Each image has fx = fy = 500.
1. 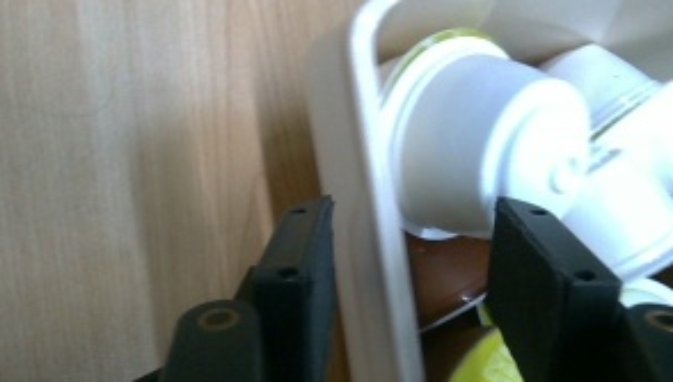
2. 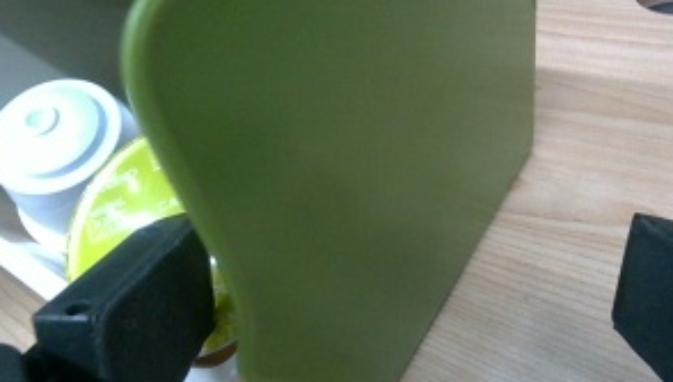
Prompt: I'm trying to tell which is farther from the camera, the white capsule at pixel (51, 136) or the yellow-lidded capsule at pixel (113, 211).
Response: The white capsule lies farther out.

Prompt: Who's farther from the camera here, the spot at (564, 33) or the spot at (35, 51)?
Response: That's the spot at (564, 33).

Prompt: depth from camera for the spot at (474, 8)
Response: The spot at (474, 8) sits about 128 mm away.

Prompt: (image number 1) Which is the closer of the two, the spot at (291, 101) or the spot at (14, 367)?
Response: Looks like the spot at (14, 367).

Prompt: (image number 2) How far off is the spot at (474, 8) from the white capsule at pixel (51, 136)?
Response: About 116 mm, straight-line.

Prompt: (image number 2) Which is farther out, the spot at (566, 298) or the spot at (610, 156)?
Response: The spot at (610, 156) is further away.

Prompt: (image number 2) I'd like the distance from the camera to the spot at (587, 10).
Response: Roughly 272 mm.

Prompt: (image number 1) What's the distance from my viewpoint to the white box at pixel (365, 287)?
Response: I'd estimate 110 mm.

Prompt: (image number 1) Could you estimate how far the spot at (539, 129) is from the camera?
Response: Somewhere near 104 mm.

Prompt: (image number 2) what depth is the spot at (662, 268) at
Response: It's roughly 77 mm from the lens.

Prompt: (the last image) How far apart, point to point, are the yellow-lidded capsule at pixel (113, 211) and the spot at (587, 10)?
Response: About 272 mm.

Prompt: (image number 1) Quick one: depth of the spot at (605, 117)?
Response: About 147 mm.

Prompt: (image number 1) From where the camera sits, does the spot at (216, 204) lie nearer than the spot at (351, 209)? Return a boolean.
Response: False

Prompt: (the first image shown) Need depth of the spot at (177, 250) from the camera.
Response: 132 mm from the camera.

